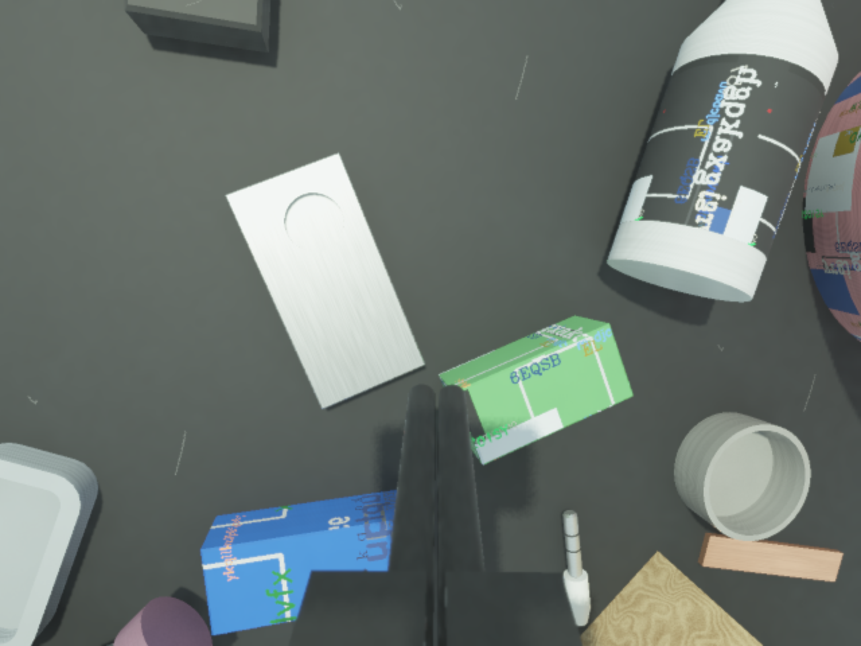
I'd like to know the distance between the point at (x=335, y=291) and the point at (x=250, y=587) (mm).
112

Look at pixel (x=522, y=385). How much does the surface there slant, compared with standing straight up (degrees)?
90

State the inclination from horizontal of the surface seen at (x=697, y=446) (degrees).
89

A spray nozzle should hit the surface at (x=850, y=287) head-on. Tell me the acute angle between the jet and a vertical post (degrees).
74

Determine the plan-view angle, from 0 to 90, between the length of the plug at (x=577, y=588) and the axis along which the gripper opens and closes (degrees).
83

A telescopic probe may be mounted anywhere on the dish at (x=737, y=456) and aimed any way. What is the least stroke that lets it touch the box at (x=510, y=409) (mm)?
54

